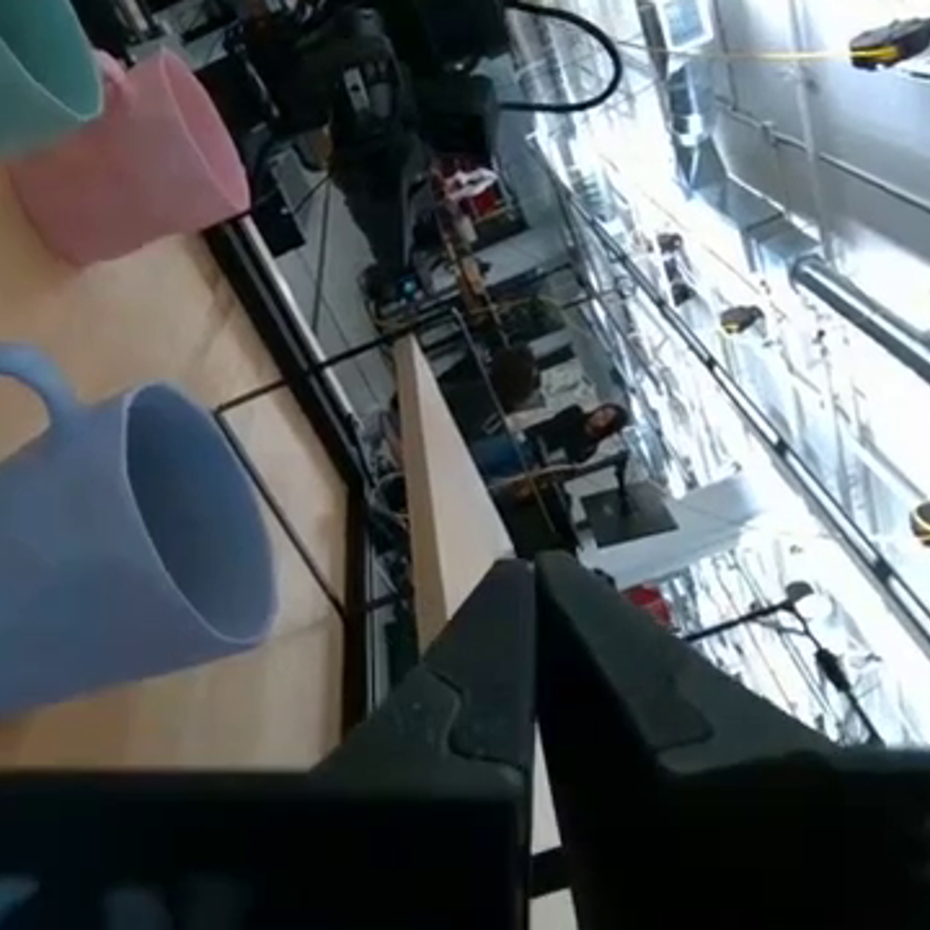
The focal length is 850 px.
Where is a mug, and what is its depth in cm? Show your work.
Location: (73, 572)
Edge pixels: (3, 344), (94, 688)
Size in pixels = √((94 − 3)² + (688 − 344)²) = 356 px
Physical size ≈ 10.3 cm
Distance from the camera = focal length × physical size / size in pixels = 850 × 10.3 / 356 = 24.6 cm
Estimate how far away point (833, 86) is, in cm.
353.0
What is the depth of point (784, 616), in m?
4.165
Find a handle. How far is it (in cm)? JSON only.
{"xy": [14, 360], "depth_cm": 22.6}
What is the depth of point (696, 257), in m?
4.545
